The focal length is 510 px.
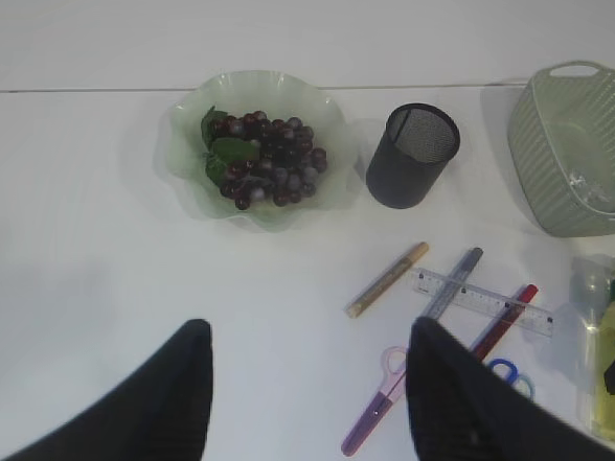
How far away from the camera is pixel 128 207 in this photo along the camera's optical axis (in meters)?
0.584

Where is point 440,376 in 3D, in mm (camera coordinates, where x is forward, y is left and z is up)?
(96, -25, -27)

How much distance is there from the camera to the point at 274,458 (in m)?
0.495

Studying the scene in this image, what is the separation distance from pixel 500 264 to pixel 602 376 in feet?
0.507

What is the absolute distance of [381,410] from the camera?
52.3 centimetres

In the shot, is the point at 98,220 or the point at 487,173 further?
the point at 487,173

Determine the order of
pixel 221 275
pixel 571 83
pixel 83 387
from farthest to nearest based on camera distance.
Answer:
pixel 571 83 → pixel 221 275 → pixel 83 387

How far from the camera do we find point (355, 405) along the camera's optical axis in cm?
52.6

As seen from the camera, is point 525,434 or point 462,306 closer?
point 525,434

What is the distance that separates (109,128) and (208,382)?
578mm

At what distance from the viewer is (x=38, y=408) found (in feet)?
1.593

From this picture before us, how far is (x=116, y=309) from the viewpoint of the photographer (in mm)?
533

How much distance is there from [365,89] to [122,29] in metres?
0.340

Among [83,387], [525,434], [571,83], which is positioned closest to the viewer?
[525,434]

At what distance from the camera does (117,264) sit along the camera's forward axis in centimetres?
55.4

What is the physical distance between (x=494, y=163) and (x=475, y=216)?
90 mm

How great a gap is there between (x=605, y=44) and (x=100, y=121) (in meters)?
0.758

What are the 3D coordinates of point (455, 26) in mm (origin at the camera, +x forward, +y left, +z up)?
(783, -225, 310)

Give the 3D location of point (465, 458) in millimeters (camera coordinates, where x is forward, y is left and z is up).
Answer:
(85, -26, -37)

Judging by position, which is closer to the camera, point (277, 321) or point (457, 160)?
point (277, 321)

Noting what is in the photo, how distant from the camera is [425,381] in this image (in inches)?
4.16

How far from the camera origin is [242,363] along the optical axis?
0.528m

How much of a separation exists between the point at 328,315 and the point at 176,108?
0.954 ft
